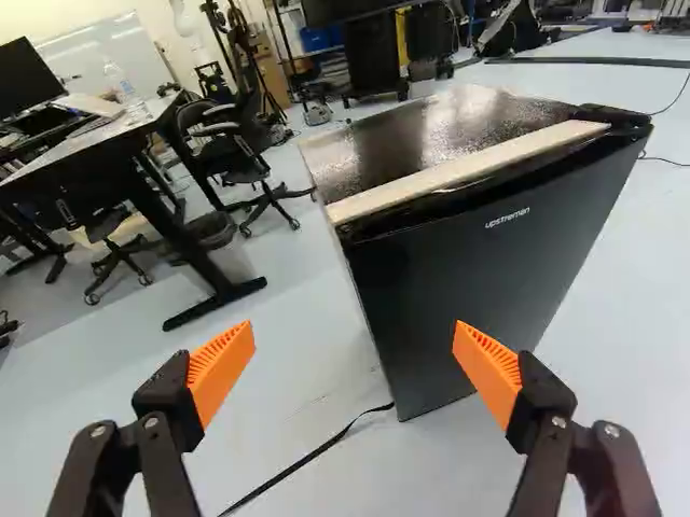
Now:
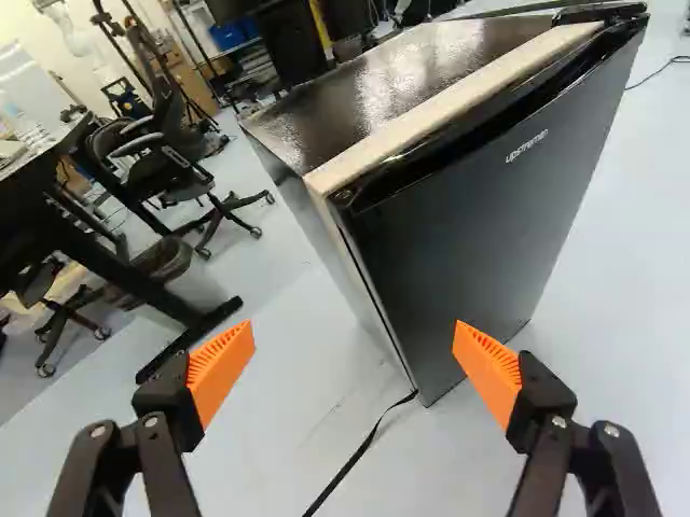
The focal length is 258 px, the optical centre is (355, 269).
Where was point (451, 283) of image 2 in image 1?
[431, 312]
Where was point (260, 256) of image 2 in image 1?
[293, 246]
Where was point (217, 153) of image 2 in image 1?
[279, 145]
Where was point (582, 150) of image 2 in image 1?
[575, 227]
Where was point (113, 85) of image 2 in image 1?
[206, 67]
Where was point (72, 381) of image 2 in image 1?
[111, 314]
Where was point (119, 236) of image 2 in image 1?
[179, 199]
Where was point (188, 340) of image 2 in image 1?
[214, 305]
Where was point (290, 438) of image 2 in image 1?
[275, 413]
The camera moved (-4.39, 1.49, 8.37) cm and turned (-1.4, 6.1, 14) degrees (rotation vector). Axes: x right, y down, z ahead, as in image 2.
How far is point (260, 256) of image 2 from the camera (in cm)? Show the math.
Match in image 1: (293, 246)
Lens distortion: small
With the camera's turn undone = (293, 246) rotated by (1.4, -6.1, -14) degrees = (258, 258)
Disparity in x = 258 - 260 = -2 px, too small to triangulate
Depth ~ 152.0 cm
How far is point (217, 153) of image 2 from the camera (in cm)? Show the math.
Match in image 1: (279, 145)
Lens distortion: small
With the camera's turn undone = (279, 145) rotated by (1.4, -6.1, -14) degrees = (217, 158)
Disparity in y = 158 - 153 = 5 px, too small to triangulate
Depth ~ 307.2 cm
